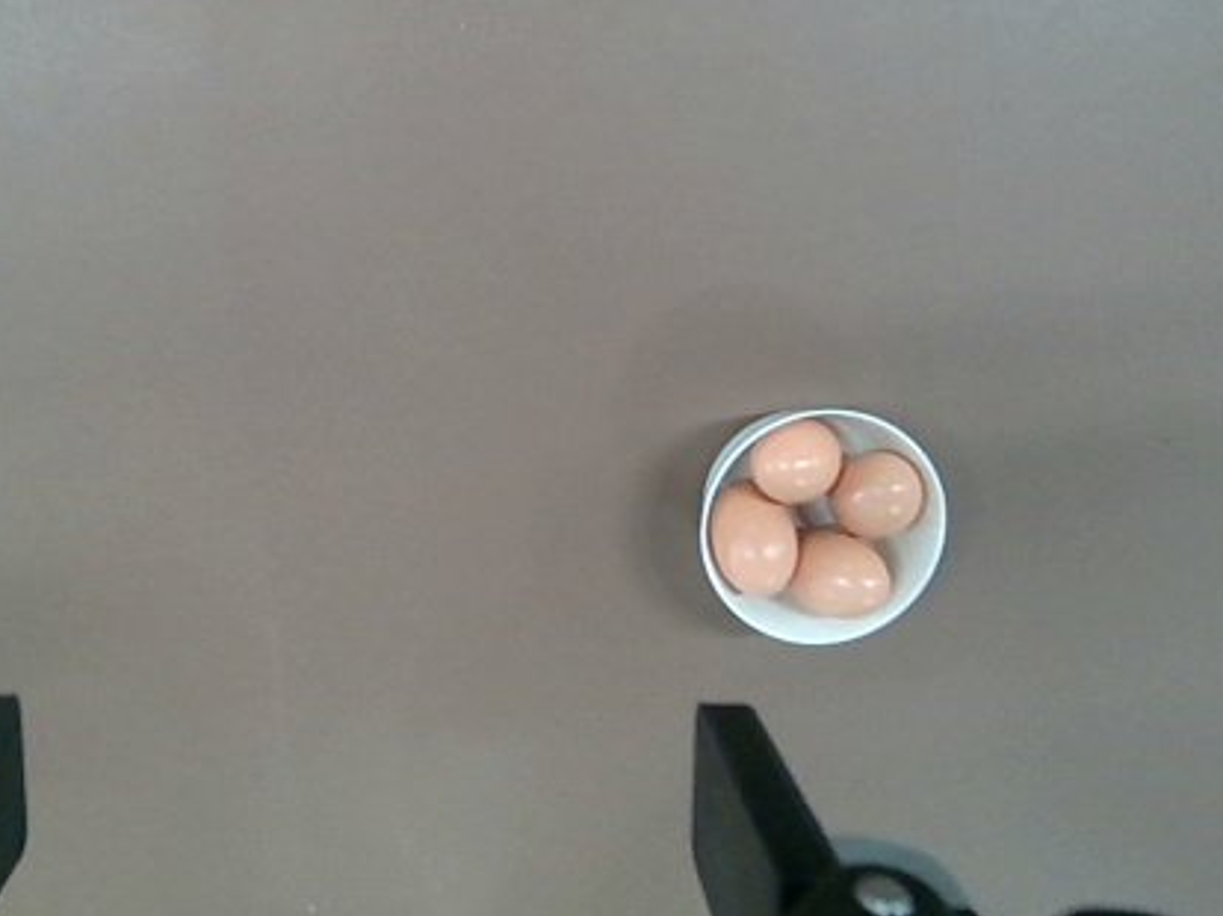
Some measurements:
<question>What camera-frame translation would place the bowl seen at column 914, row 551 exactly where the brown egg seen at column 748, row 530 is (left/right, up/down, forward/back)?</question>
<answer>left by 3 inches; up by 0 inches; back by 0 inches</answer>
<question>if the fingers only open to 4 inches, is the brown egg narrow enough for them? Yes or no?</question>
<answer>yes</answer>
